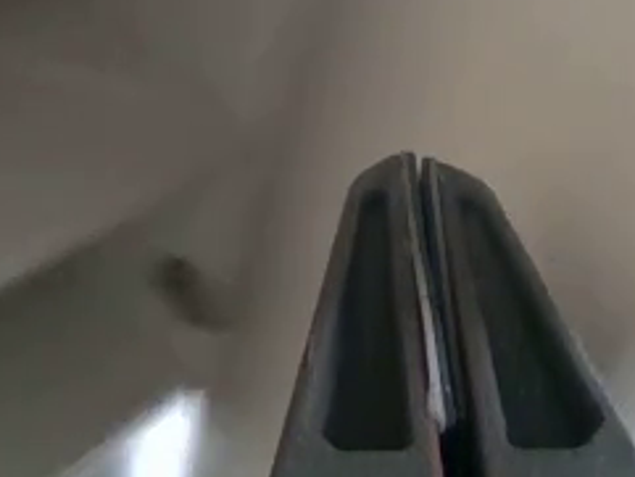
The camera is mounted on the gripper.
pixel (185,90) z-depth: 578 millimeters.
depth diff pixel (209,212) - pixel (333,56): 131 millimeters.
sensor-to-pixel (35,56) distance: 565 millimeters.
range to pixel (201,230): 627 millimeters.
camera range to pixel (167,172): 522 millimeters.
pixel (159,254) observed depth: 679 millimeters.
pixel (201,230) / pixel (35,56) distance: 164 millimeters.
